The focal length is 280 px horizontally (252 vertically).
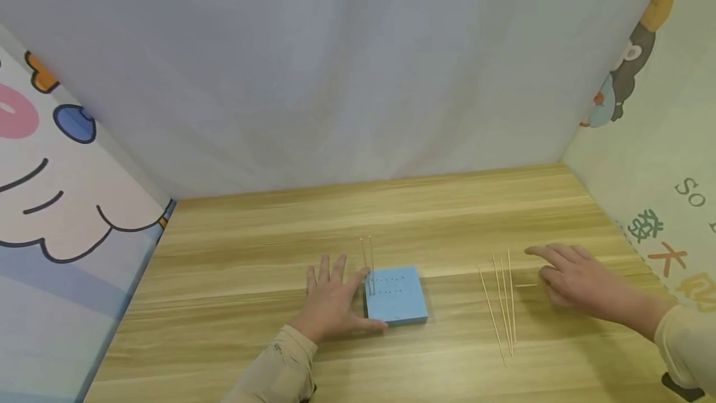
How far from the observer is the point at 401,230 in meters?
0.62

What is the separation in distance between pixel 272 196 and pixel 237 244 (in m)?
0.15

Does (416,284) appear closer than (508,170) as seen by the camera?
Yes

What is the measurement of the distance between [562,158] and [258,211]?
2.498 feet

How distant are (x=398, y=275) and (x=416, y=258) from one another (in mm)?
82

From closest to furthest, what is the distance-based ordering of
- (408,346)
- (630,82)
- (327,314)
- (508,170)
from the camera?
(327,314) < (408,346) < (630,82) < (508,170)

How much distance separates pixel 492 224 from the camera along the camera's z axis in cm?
61.7

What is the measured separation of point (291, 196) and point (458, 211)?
0.40 meters

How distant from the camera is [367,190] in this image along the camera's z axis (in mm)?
697

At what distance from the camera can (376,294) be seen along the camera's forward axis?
0.49 meters

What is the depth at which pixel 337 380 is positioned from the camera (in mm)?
451

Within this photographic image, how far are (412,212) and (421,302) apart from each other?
0.749 feet

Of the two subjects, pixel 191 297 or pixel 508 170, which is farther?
pixel 508 170

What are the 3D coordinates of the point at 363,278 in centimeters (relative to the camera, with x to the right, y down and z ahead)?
(0.2, 14.8, 50.5)

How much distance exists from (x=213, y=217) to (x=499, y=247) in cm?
64.8

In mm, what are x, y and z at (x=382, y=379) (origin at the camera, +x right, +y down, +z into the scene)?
(31, 306, 446)

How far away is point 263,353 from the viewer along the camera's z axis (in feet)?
1.17

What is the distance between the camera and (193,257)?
0.61m

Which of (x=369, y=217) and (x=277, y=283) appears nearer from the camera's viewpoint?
(x=277, y=283)

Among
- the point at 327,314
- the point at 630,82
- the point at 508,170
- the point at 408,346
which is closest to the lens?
the point at 327,314

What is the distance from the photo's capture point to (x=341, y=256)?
0.54 metres

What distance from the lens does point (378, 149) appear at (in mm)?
690

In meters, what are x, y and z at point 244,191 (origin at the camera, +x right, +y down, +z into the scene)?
(-0.302, -0.031, 0.728)
